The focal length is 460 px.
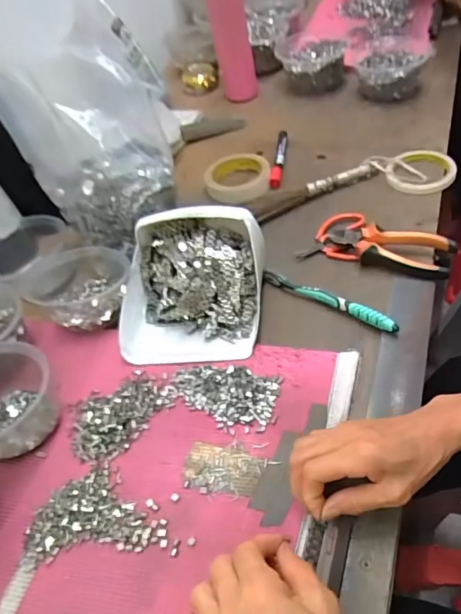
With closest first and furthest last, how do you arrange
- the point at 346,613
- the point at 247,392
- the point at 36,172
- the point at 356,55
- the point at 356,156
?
the point at 346,613, the point at 247,392, the point at 36,172, the point at 356,156, the point at 356,55

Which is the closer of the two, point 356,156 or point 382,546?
point 382,546

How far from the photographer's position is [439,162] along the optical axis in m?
0.668

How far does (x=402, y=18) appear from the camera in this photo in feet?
3.430

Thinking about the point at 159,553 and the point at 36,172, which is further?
the point at 36,172

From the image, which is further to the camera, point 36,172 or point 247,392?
point 36,172

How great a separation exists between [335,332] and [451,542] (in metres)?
0.703

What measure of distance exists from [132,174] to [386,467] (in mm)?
453

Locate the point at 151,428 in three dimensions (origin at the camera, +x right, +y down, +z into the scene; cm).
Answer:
(-7.3, 12.4, 45.5)

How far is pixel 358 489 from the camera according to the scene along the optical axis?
12.41 inches

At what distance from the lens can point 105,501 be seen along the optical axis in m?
0.406

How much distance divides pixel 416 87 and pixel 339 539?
2.558ft

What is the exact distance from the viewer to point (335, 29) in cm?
111.8

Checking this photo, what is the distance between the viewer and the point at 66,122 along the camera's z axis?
61.3 centimetres

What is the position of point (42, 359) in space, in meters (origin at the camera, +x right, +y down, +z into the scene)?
(-0.177, 0.060, 0.489)

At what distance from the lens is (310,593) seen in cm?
25.9

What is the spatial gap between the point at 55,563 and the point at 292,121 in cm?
74.2

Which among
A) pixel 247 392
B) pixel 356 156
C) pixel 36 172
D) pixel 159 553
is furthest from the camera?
pixel 356 156

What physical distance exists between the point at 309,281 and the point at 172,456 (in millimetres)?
261

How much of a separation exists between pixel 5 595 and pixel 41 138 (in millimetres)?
494

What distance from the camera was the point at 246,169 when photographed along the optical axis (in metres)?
0.762

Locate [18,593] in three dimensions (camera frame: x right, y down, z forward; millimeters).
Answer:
(-167, 234, 371)

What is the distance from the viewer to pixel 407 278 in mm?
517
